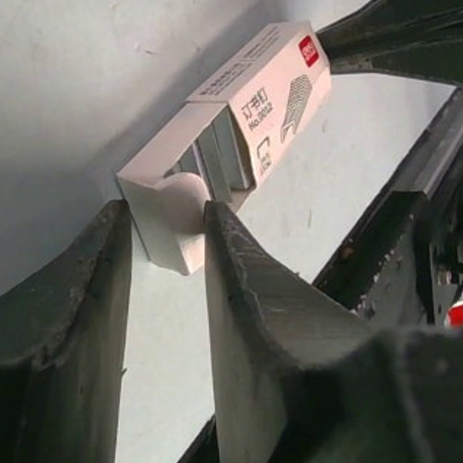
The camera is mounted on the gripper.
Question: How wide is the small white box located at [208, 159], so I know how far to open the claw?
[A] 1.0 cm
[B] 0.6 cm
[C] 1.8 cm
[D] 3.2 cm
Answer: D

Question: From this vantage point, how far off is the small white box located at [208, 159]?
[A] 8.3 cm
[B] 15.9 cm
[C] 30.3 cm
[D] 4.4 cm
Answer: B

